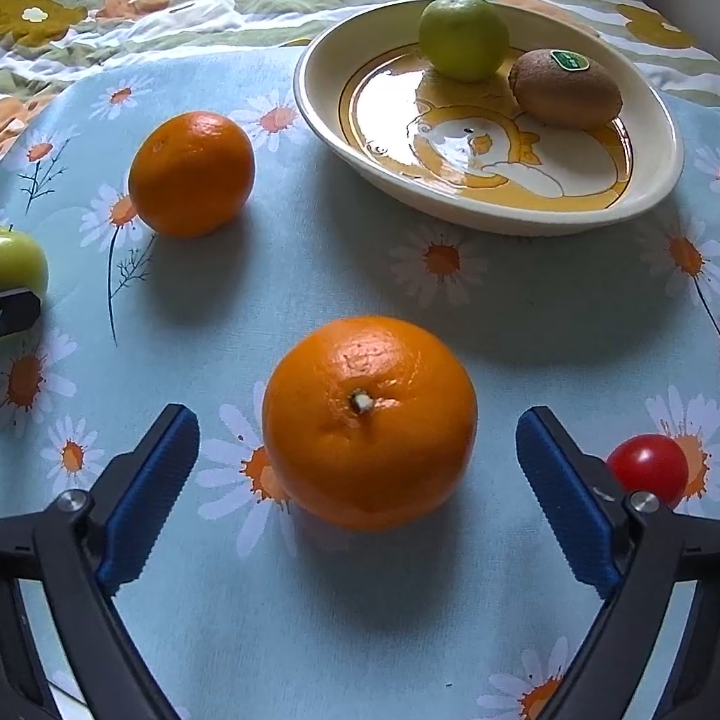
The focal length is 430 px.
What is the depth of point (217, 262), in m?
0.178
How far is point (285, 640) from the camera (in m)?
0.104
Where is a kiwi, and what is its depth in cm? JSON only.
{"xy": [561, 87], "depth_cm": 17.4}
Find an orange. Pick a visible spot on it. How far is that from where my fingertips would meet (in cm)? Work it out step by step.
Where the fingertips would meet: pixel (358, 414), depth ≈ 12.9 cm
Orange: pixel (371, 406), depth ≈ 9.5 cm
Ahead = object depth - fingertip depth = 9.5 - 12.9 = -3.4 cm
Right of the fingertips ≈ 0.3 cm
Down from the fingertips ≈ -1.1 cm
Total distance = √(ahead² + right² + down²) = √((-3.4)² + 0.3² + (-1.1)²) = 3.6 cm
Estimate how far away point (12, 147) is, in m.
0.218
